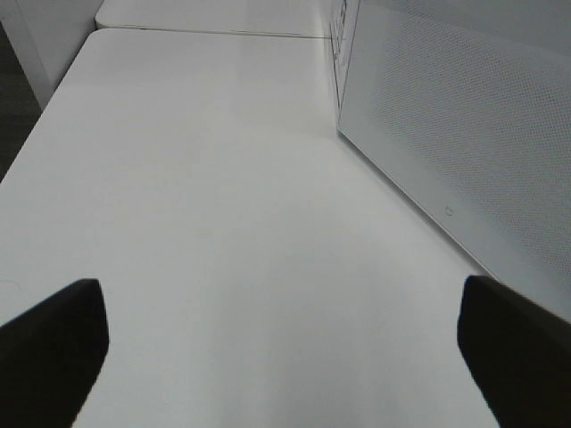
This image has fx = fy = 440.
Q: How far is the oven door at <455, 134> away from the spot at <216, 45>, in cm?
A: 41.6 cm
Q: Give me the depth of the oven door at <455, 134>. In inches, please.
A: 14.9 in
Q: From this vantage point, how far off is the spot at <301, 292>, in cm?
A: 39.5 cm
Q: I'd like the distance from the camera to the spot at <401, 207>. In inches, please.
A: 18.3 in
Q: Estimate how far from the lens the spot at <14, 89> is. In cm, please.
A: 158.5 cm
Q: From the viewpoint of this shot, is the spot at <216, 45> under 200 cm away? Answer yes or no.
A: yes
